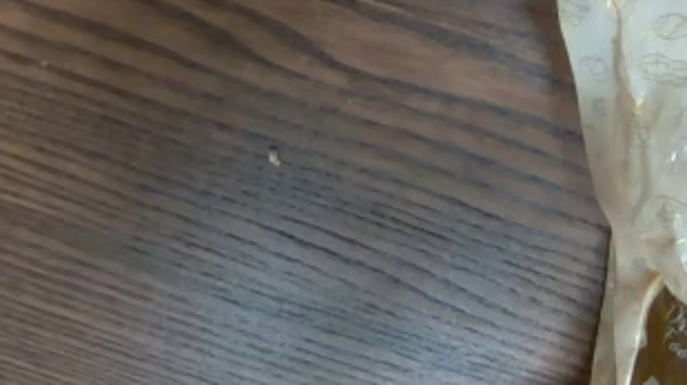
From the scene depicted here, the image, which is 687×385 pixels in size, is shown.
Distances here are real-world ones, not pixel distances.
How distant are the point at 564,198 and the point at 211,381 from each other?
0.336ft

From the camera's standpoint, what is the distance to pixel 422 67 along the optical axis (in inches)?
5.92

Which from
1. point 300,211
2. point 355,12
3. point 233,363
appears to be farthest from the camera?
point 233,363

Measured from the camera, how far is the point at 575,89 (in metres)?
0.15

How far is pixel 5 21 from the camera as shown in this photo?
160 mm

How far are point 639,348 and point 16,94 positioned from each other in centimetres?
14.7

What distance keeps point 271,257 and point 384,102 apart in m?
0.05

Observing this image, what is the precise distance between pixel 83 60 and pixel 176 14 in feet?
0.08

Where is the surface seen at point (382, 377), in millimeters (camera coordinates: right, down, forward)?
(10, 47, 183)

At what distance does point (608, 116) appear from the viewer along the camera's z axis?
14.1 cm

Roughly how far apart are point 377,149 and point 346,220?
0.75 inches

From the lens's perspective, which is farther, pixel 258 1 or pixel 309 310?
pixel 309 310

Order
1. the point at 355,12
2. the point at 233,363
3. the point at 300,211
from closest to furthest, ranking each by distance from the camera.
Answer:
the point at 355,12
the point at 300,211
the point at 233,363

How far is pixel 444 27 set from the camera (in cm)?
14.6

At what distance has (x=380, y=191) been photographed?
16.3cm

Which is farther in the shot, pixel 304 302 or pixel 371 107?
pixel 304 302

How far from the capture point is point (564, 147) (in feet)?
0.50

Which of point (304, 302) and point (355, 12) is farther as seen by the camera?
point (304, 302)

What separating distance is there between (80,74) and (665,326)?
13.4 cm

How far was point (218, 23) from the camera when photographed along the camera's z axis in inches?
6.04

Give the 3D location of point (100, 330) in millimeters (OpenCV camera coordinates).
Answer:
(-64, 36, 191)

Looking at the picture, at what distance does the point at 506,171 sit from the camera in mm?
157

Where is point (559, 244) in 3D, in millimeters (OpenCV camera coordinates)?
(48, 12, 161)
